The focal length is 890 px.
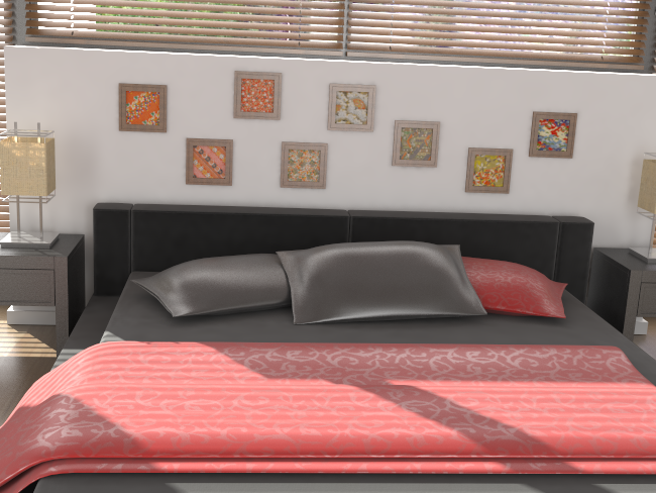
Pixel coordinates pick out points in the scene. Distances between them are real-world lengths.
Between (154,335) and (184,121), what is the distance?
1195 millimetres

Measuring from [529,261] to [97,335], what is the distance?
1.86 metres

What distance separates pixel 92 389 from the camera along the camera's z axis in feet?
7.82

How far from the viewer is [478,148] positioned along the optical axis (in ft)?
13.0

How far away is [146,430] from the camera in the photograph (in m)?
2.15

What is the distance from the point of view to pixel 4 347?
3.66 m

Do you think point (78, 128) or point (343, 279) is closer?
point (343, 279)

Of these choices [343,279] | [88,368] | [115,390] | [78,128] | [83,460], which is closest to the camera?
[83,460]

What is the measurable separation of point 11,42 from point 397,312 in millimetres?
2153

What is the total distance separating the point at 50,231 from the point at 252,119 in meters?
1.00

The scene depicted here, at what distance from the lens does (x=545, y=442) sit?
2.21 m

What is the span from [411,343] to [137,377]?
2.93ft

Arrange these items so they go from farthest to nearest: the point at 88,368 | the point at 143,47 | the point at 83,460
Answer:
the point at 143,47
the point at 88,368
the point at 83,460

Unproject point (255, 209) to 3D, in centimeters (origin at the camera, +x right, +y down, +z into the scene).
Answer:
(-31, -16, 380)

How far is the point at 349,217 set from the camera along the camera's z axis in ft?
12.6

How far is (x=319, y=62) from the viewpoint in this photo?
3.82 m

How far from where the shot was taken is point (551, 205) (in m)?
4.07

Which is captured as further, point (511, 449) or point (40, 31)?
point (40, 31)

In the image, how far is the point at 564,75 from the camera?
394 cm

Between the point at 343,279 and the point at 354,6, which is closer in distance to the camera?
the point at 343,279

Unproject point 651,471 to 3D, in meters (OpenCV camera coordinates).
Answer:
(0.77, 0.54, 2.15)

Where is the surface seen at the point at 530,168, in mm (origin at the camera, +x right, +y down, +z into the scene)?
(908, -351, 4025)

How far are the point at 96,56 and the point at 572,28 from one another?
2.16 metres
